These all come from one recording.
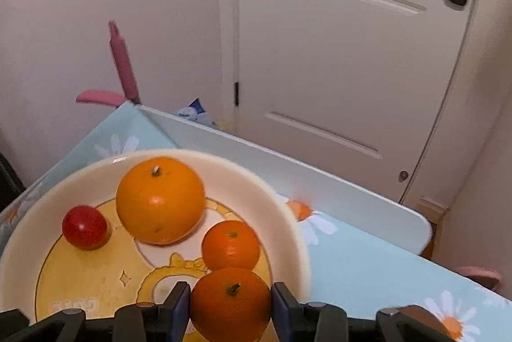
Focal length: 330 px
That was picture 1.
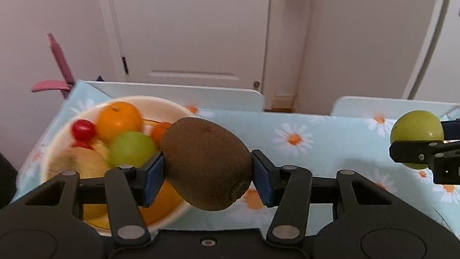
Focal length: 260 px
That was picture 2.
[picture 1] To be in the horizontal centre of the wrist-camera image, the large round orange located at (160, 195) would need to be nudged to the right.
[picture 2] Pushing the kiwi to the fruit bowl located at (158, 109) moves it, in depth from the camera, farther
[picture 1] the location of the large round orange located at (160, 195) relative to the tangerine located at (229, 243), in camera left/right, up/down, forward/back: 0.043 m left, 0.029 m up and 0.005 m forward
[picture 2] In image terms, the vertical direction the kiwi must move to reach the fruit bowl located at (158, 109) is up.
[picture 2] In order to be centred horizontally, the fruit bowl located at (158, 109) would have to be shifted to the right.
